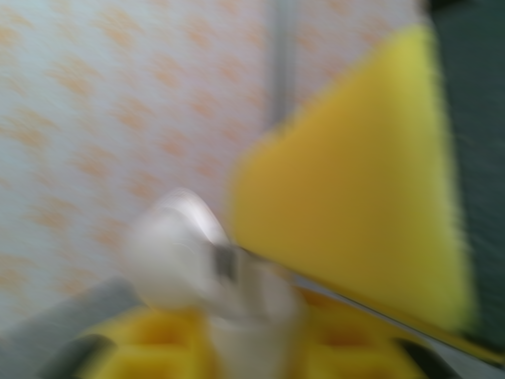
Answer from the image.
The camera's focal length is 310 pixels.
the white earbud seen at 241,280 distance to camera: 0.064 m
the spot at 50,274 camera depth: 0.467 m
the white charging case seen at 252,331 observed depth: 0.057 m
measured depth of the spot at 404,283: 0.030 m
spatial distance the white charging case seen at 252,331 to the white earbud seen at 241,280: 0.010 m
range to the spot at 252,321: 0.064 m
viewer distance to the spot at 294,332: 0.062 m
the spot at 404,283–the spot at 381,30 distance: 0.618 m
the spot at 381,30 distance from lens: 0.533 m
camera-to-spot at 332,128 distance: 0.042 m
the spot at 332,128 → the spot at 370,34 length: 0.610 m
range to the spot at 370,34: 0.549 m
